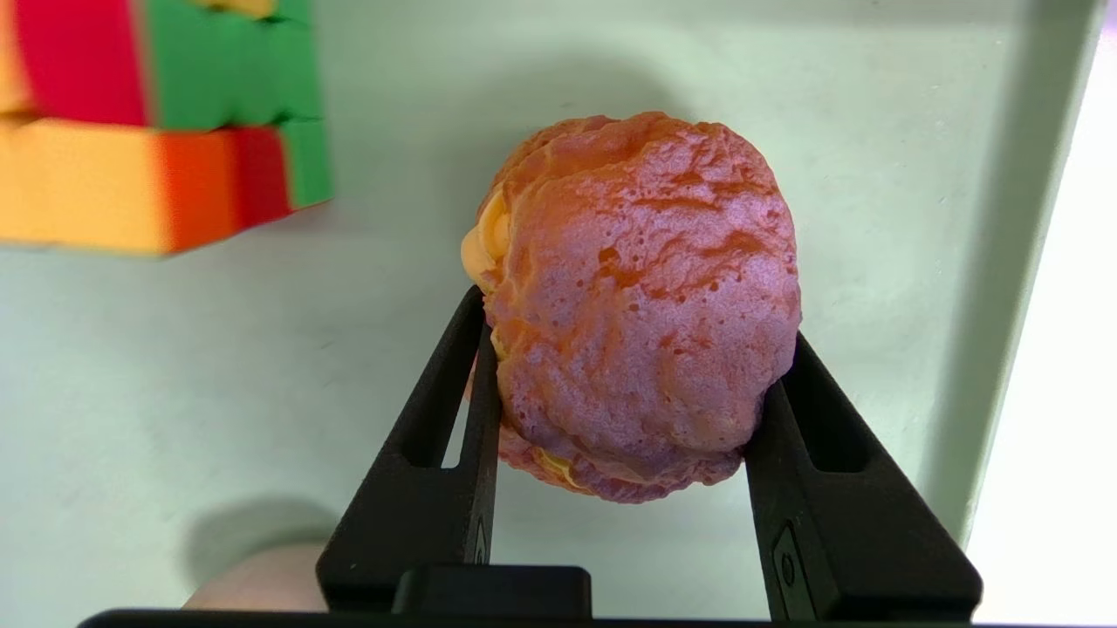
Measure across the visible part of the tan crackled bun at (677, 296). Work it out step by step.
Real span ≈ 5.3 cm
Edge pixels: (494, 332), (797, 274)
Apparent span = √((797 - 494)² + (332 - 274)²) = 309 px
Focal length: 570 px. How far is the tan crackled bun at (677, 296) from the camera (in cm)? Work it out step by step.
Depth = focal length · real span / apparent span = 570 · 5.3 / 309 = 9.8 cm
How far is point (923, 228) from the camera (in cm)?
13.7
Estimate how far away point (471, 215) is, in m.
0.139
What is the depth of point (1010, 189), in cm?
13.3
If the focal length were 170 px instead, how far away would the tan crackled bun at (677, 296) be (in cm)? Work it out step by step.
Depth = focal length · real span / apparent span = 170 · 5.3 / 309 = 2.9 cm
